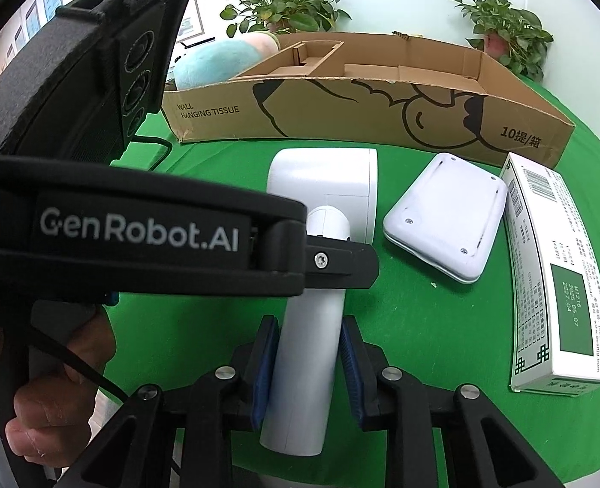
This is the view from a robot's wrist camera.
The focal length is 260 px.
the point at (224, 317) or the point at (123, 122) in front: The point at (123, 122)
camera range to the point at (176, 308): 14.9 centimetres
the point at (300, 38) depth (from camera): 41.9 centimetres
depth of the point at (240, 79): 21.2 centimetres
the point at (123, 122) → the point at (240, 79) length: 16.7 centimetres
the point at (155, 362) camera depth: 12.8 centimetres
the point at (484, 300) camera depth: 12.5 centimetres
